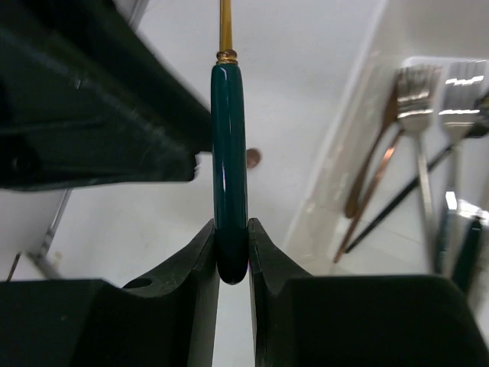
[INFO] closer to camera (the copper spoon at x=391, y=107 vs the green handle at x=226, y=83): green handle
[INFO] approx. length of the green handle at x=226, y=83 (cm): 8.6
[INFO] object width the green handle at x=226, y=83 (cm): 1.3
